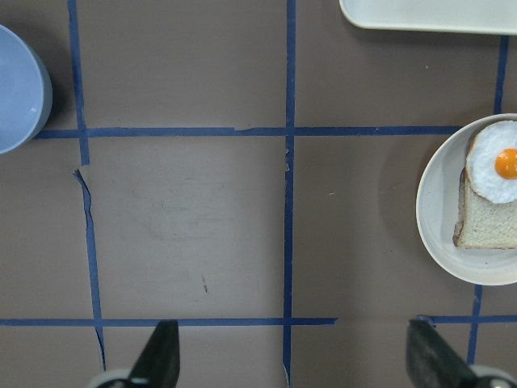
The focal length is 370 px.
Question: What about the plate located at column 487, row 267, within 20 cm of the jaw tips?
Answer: nope

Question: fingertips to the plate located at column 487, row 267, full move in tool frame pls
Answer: 26.2 cm right, then 6.3 cm down, then 29.3 cm forward

